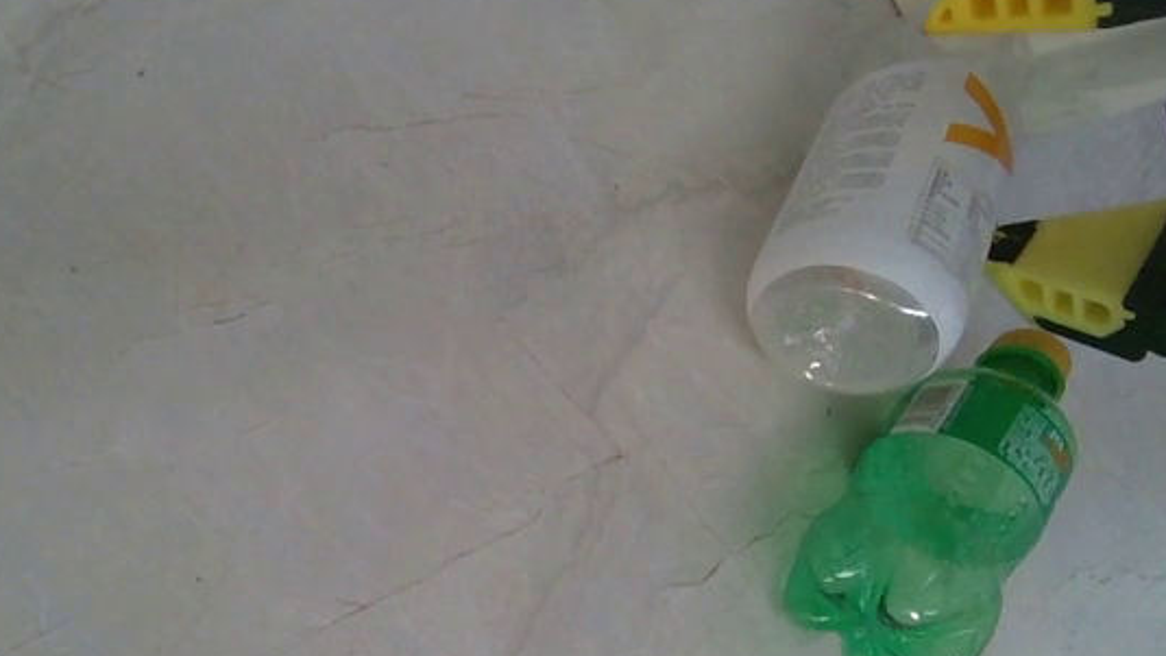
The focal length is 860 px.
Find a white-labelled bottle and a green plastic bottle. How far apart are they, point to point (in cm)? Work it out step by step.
White-labelled bottle: pixel (875, 251), depth ~ 24.8 cm
Green plastic bottle: pixel (903, 567), depth ~ 25.7 cm
Offset in the image plane ~ 9.5 cm
Depth offset = 25.7 - 24.8 = 0.9 cm
Straight-line distance = sqrt(offset in the image plane**2 + depth offset**2) = sqrt(9.5**2 + 0.9**2) = 9.5 cm
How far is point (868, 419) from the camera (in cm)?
33.5
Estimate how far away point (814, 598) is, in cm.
28.0
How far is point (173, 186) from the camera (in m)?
0.21
